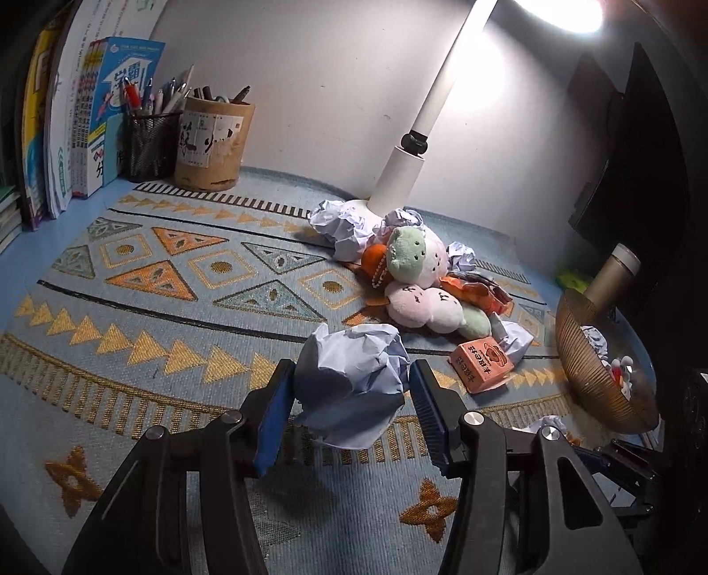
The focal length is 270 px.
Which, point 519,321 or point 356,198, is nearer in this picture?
point 519,321

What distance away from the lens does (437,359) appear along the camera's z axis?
220 millimetres

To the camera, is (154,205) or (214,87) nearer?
(154,205)

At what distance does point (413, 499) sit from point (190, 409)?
0.136 m

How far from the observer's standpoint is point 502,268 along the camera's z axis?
1.545ft

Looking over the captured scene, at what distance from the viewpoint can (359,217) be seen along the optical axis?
286mm

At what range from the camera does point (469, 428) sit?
0.229 feet

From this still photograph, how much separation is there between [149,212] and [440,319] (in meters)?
0.321

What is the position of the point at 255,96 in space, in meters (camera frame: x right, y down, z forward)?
(-0.138, -0.287, 0.298)

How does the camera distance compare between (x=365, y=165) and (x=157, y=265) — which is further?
(x=365, y=165)

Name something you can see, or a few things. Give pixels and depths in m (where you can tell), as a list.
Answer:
- wooden pen holder (212,146): 0.261 m
- orange box (482,363): 0.204 m
- bowl (588,367)
- mesh pen cup (150,141)
- dark monitor (637,176)
- white lamp post (411,146): 0.315 m

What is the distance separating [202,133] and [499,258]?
0.547 m

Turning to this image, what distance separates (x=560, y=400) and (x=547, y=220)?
0.451 meters

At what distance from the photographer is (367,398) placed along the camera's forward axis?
4.00 inches

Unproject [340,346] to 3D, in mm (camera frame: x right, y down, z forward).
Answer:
(-4, 21, 108)

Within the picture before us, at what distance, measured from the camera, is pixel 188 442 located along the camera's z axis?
0.210ft

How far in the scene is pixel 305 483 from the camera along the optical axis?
0.114 m

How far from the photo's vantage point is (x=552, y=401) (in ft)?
0.743
